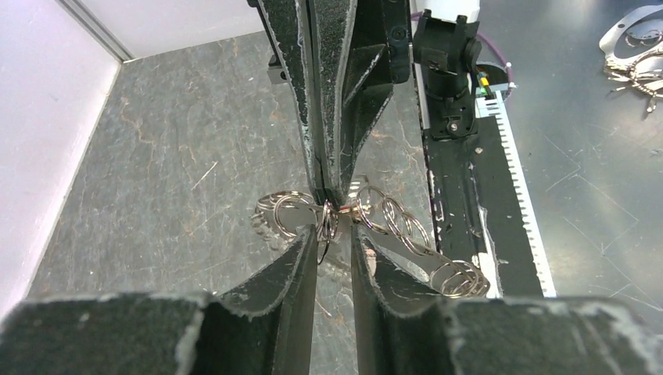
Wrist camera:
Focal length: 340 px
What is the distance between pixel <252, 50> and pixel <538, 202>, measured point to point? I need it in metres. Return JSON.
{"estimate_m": 0.634}
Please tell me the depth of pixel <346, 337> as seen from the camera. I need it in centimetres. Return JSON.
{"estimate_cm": 43.7}
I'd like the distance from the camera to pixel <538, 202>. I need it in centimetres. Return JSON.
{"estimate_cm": 45.4}
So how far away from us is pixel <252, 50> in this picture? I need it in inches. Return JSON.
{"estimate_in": 29.4}
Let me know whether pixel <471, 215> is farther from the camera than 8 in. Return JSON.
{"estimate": true}
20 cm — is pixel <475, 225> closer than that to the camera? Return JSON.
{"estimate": false}
